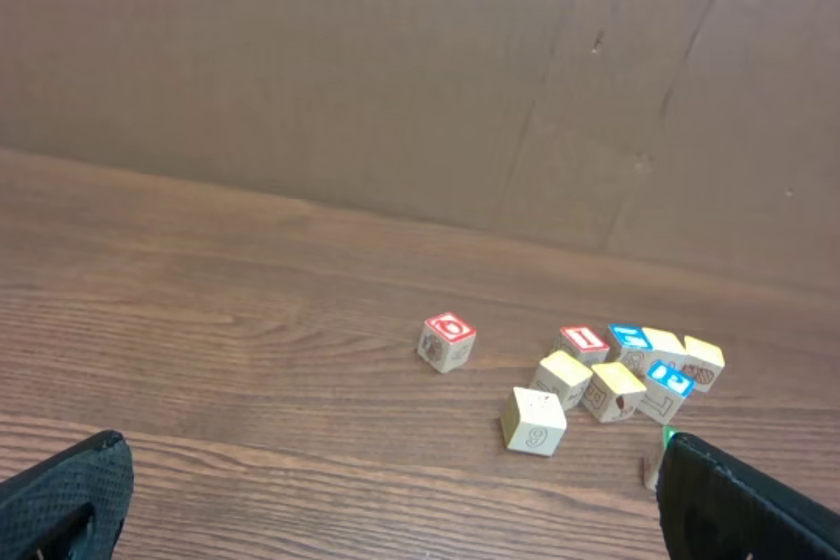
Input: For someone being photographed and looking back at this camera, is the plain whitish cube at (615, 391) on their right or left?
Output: Left.
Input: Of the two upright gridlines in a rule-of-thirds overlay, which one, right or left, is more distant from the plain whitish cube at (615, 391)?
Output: Left.
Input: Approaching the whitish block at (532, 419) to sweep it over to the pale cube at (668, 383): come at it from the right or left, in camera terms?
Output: Left.
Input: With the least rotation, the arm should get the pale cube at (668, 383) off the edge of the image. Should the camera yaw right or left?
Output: Left.
